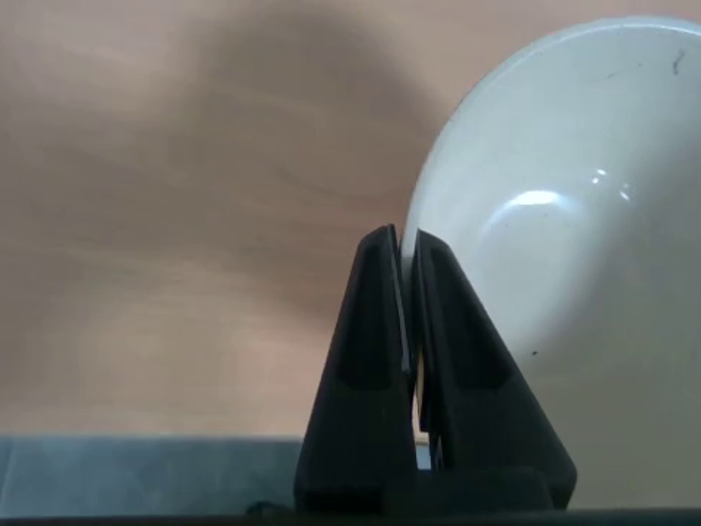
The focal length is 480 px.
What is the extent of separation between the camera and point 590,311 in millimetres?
166

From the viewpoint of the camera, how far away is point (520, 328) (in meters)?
0.166

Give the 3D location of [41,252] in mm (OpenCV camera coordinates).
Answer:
(-91, -3, 144)

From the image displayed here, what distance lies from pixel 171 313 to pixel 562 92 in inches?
5.29

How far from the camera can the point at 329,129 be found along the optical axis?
19.7cm

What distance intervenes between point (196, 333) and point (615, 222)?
0.147 metres

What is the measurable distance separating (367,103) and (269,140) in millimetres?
51

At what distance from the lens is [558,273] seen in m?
0.166

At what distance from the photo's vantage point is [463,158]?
138mm

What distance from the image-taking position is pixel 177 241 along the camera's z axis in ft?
0.522

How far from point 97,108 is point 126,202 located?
3.5cm

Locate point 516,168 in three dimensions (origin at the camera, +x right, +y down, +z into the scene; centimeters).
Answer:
(5.4, -3.0, 15.2)

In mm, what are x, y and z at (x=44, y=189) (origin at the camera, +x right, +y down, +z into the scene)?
(-94, -23, 149)

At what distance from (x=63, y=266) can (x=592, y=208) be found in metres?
0.172

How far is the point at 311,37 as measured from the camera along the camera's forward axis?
20.9 centimetres

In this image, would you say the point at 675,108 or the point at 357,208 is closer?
the point at 675,108

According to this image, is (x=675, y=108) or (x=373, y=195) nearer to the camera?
(x=675, y=108)

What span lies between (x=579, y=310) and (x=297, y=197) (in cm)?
11.1

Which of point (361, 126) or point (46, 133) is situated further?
point (361, 126)

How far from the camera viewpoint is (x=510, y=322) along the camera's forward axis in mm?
165

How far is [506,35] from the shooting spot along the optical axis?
0.859 feet
